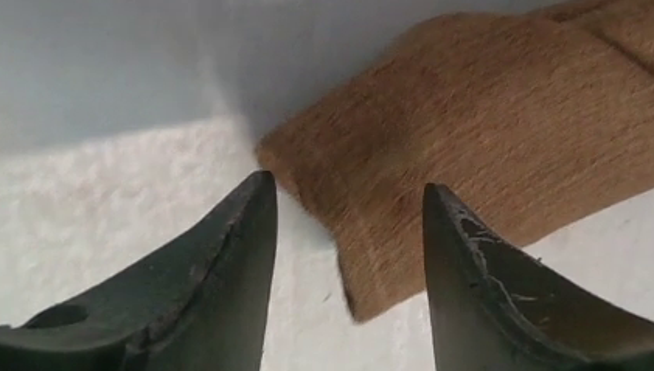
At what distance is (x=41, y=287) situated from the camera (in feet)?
0.55

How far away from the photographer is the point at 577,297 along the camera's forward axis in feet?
0.28

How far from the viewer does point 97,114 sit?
150 millimetres

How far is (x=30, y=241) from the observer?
0.16 m

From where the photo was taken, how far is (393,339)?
24.5 cm

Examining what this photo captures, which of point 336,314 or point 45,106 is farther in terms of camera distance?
point 336,314

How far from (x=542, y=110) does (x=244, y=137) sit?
3.00 inches

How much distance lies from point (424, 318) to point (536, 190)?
0.08 metres

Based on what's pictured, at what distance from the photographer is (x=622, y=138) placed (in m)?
0.18

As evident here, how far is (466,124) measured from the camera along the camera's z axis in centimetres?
16.0

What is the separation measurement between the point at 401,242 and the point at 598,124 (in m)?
0.07

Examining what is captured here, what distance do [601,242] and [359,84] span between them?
6.35 inches

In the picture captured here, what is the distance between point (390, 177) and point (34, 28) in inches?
3.25

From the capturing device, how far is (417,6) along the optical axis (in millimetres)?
170

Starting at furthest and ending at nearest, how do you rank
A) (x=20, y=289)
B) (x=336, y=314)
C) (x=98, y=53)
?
(x=336, y=314), (x=20, y=289), (x=98, y=53)

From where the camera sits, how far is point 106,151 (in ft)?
0.51

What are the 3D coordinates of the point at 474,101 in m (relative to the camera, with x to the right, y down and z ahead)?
(0.036, -0.020, 0.159)

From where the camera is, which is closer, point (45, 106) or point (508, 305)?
point (508, 305)

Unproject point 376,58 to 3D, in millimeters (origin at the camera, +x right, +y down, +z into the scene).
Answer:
(13, -34, 174)

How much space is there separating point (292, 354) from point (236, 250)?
5.05 inches

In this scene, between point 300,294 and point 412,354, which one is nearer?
point 300,294

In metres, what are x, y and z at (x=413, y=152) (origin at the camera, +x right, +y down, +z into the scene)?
(0.021, -0.008, 0.157)

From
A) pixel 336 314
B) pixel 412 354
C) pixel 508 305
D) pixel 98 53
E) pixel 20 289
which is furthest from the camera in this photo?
pixel 412 354
